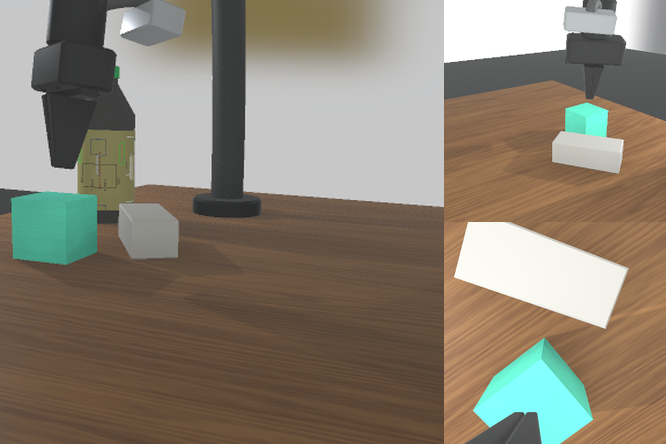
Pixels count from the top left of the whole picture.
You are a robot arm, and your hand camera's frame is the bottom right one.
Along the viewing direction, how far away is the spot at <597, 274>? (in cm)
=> roughly 15.0 centimeters
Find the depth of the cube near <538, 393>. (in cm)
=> roughly 14.9 centimeters
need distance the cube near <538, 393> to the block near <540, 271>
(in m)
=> roughly 0.074 meters
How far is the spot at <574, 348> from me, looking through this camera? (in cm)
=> roughly 19.7 centimeters
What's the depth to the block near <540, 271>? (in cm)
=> roughly 15.0 centimeters
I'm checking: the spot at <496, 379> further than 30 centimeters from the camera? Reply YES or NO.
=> NO
